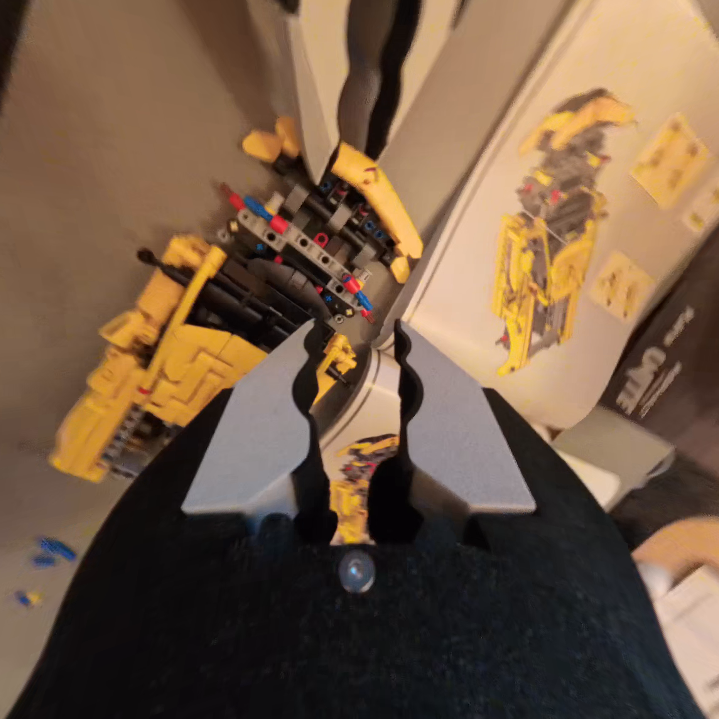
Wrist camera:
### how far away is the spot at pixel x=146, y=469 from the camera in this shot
71 mm.

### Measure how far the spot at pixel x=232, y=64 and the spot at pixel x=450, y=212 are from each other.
143 mm.

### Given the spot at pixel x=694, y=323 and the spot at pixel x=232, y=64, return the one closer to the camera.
The spot at pixel x=232, y=64.

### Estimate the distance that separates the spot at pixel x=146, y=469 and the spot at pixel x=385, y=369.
170 mm.

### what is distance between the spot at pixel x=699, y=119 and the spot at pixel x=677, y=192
43 mm.

